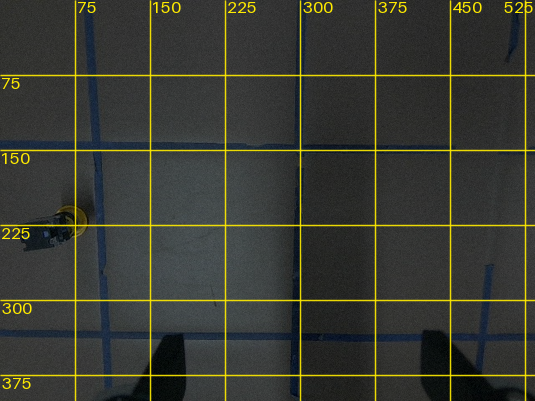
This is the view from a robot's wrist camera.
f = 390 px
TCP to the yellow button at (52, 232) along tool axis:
23.8 cm
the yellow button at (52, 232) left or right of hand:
Left
